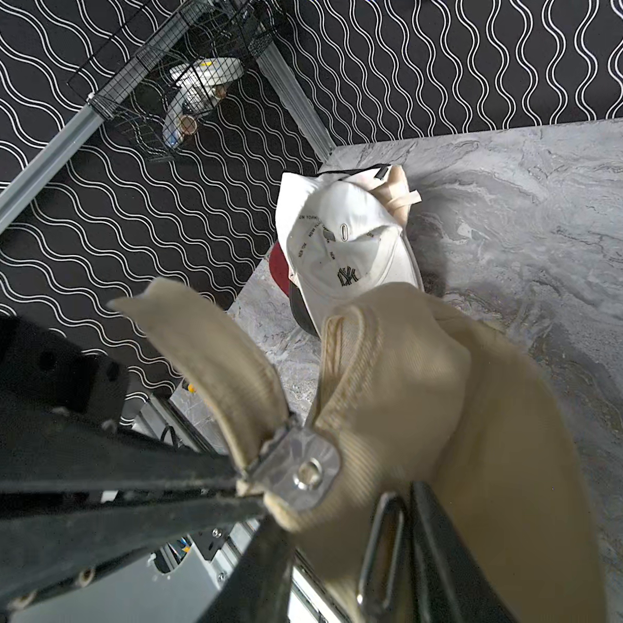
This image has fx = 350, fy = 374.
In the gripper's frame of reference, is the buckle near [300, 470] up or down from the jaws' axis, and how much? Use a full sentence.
The gripper's vertical error to the buckle near [300, 470], expressed in its own frame, is 0.009 m up.
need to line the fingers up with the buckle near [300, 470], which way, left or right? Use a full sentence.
With the gripper as reference, the buckle near [300, 470] sits to the left.
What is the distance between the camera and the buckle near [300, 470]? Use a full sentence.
The buckle near [300, 470] appears at a camera distance of 0.094 m.
